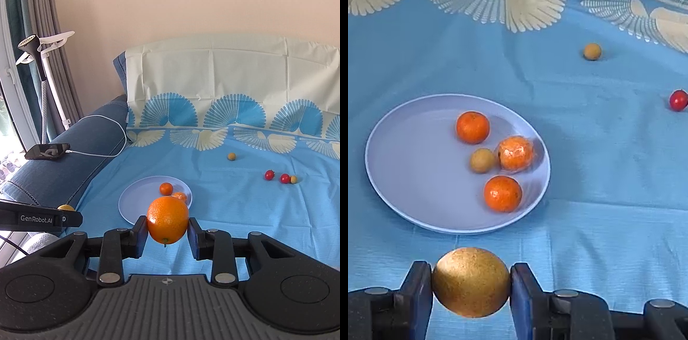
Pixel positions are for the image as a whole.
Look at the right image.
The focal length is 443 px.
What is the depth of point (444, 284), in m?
0.133
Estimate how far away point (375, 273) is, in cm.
39.8
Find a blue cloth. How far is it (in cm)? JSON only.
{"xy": [634, 185], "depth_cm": 49.7}
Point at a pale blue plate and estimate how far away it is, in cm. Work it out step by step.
Pixel: (415, 173)
Endpoints: (365, 164), (550, 164)
Size in pixels = 550 - 365 = 185 px
Physical size ~ 20.0 cm
Distance = focal length * physical size / size in pixels = 443 * 20.0 / 185 = 47.9 cm
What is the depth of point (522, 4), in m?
0.718
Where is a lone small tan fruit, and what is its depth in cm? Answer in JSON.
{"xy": [593, 52], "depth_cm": 64.1}
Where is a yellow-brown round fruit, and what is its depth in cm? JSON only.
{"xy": [471, 281], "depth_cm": 13.1}
